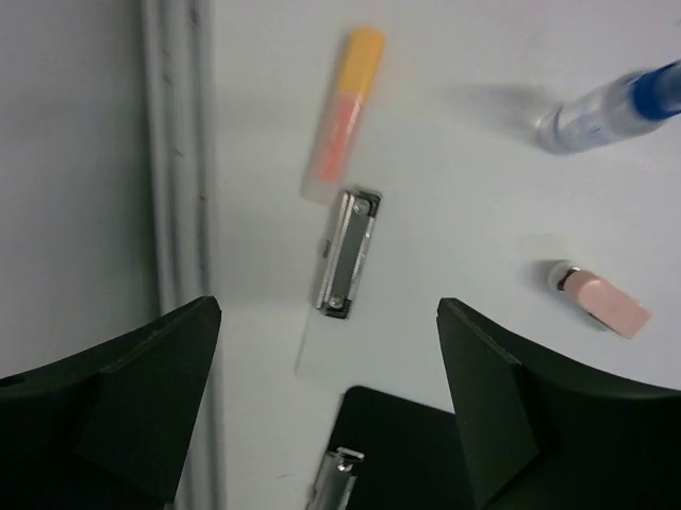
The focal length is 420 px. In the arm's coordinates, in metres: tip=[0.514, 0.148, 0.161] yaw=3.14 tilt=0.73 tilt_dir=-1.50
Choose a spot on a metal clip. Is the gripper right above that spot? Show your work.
Metal clip: at (346, 254)
Spot straight below the gripper: (350, 250)
Offset right in the picture ≈ -0.003 m
Offset up in the picture ≈ -0.003 m
Picture right, in the arm's axes = (cos(yaw), sin(yaw)) = (cos(3.14), sin(3.14)) = (-1.000, 0.002)
Picture up, in the arm's axes = (-sin(yaw), cos(yaw)) = (-0.002, -1.000)
Move = offset right · picture right + offset up · picture up = -0.003 · (-1.000, 0.002) + (-0.003) · (-0.002, -1.000) = (0.003, 0.003) m
Target = tip + move = (0.514, 0.148) + (0.003, 0.003) = (0.517, 0.151) m
Distance to move = √(0.003² + 0.003²) = 0.004 m
Lined up (within 0.02 m)? 0.004 < 0.02, so yes
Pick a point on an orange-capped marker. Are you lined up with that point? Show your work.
Orange-capped marker: at (343, 117)
Spot straight below the gripper: (350, 250)
Offset right in the picture ≈ -0.004 m
Offset up in the picture ≈ 0.091 m
Picture right, in the arm's axes = (cos(yaw), sin(yaw)) = (cos(3.14), sin(3.14)) = (-1.000, 0.002)
Picture up, in the arm's axes = (-sin(yaw), cos(yaw)) = (-0.002, -1.000)
Move = offset right · picture right + offset up · picture up = -0.004 · (-1.000, 0.002) + 0.091 · (-0.002, -1.000) = (0.004, -0.091) m
Target = tip + move = (0.514, 0.148) + (0.004, -0.091) = (0.518, 0.057) m
Distance to move = √(0.004² + (-0.091)²) = 0.091 m
Lined up (within 0.02 m)? 0.091 ≥ 0.02, so no
